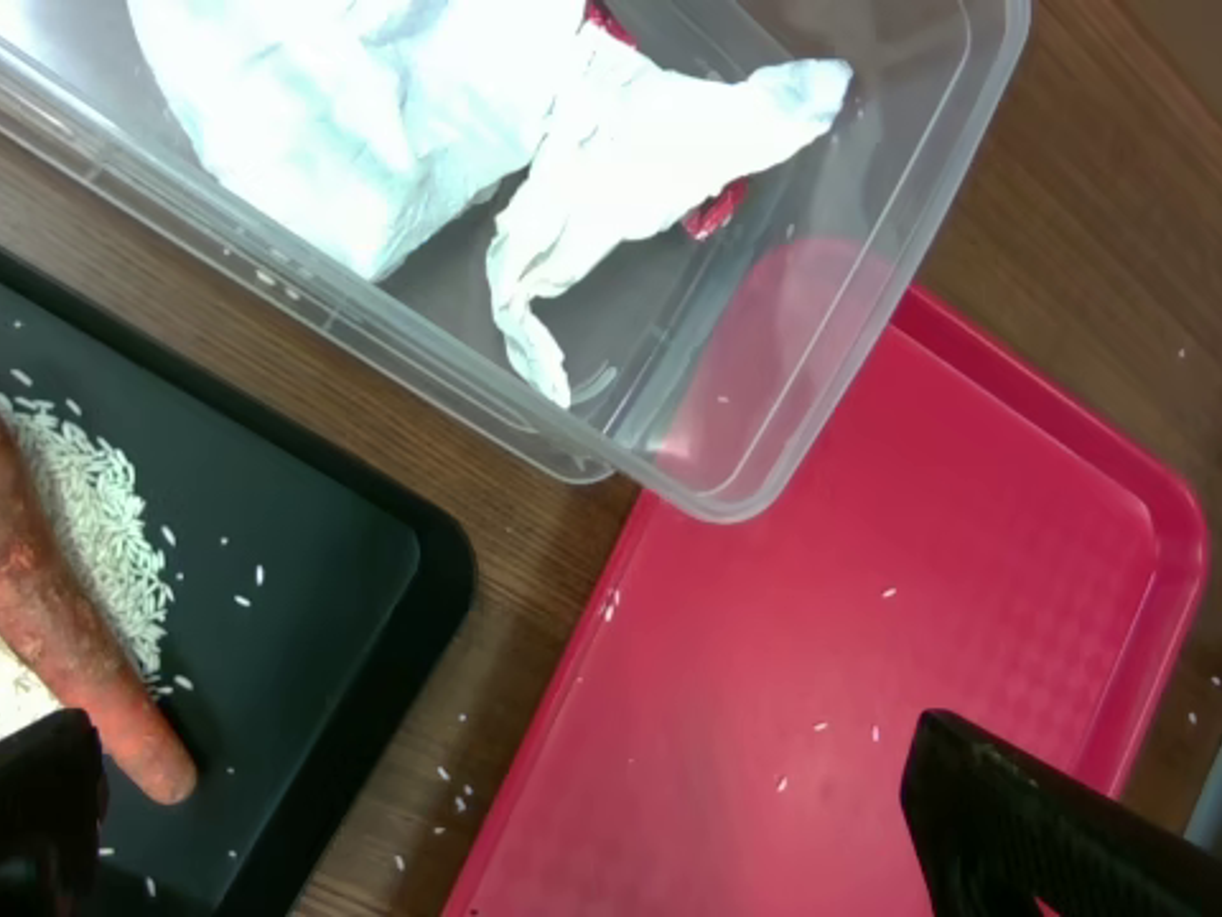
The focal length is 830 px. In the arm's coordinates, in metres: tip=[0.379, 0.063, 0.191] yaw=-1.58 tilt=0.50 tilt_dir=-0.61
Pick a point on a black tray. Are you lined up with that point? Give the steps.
Black tray: pixel (309, 663)
Going straight down, the gripper lands at: (335, 530)
Error right in the picture: about -0.009 m
Error up in the picture: about -0.046 m
Picture right, in the arm's axes = (cos(yaw), sin(yaw)) = (cos(-1.58), sin(-1.58)) = (-0.009, -1.000)
Picture up, in the arm's axes = (-sin(yaw), cos(yaw)) = (1.000, -0.009)
Move = error right * picture right + error up * picture up = -0.009 * (-0.009, -1.000) + (-0.046) * (1.000, -0.009) = (-0.046, 0.009) m
Goal = tip + move = (0.379, 0.063) + (-0.046, 0.009) = (0.333, 0.072) m
Length of the move = sqrt((-0.046)^2 + 0.009^2) = 0.047 m
Lined up (within 0.02 m)? 0.047 >= 0.02, so no
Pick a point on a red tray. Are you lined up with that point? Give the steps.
Red tray: pixel (963, 574)
Going straight down, the gripper lands at: (335, 530)
Error right in the picture: about 0.279 m
Error up in the picture: about -0.029 m
Picture right, in the arm's axes = (cos(yaw), sin(yaw)) = (cos(-1.58), sin(-1.58)) = (-0.009, -1.000)
Picture up, in the arm's axes = (-sin(yaw), cos(yaw)) = (1.000, -0.009)
Move = error right * picture right + error up * picture up = 0.279 * (-0.009, -1.000) + (-0.029) * (1.000, -0.009) = (-0.032, -0.279) m
Goal = tip + move = (0.379, 0.063) + (-0.032, -0.279) = (0.347, -0.216) m
Length of the move = sqrt((-0.032)^2 + (-0.279)^2) = 0.281 m
Lined up (within 0.02 m)? 0.281 >= 0.02, so no
